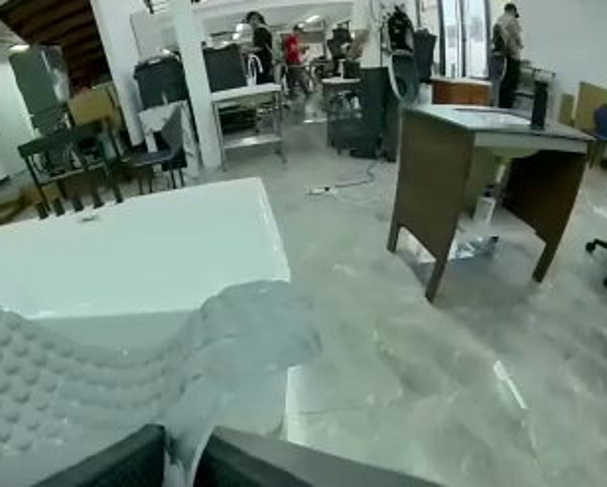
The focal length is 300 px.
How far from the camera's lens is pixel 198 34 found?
2.694 meters

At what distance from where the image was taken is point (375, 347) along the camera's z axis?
1.201 metres

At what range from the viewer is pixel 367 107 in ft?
10.102

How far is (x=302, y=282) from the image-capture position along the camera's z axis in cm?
155.2

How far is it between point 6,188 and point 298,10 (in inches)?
232.09

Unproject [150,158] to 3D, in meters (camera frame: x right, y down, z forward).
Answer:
(-1.307, -0.808, 2.402)

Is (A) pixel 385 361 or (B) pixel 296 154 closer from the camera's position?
(A) pixel 385 361

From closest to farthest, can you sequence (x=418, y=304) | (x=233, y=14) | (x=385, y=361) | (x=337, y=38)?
(x=385, y=361) < (x=418, y=304) < (x=337, y=38) < (x=233, y=14)

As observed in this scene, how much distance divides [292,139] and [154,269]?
337.9 centimetres

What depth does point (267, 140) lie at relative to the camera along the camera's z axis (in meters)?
3.342

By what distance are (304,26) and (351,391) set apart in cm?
584.9

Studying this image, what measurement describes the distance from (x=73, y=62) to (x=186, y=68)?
93.91 inches

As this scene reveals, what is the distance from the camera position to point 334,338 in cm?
123.9

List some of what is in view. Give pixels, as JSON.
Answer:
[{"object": "mat", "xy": [2, 381]}]

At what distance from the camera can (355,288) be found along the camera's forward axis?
1.525 metres

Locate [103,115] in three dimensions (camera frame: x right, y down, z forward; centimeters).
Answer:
(-213.4, -157.7, 276.5)

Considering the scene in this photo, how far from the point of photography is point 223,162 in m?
3.295
